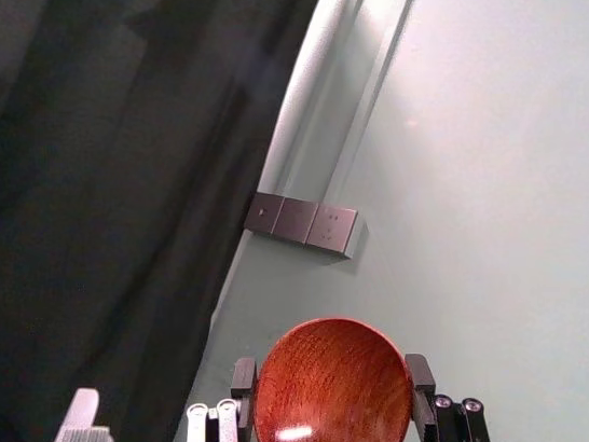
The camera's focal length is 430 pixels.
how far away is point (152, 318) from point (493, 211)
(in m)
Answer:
0.654 m
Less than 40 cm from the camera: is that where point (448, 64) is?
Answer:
No
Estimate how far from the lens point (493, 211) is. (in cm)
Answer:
67.4 cm
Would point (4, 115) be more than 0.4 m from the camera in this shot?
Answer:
Yes
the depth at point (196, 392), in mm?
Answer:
883 mm
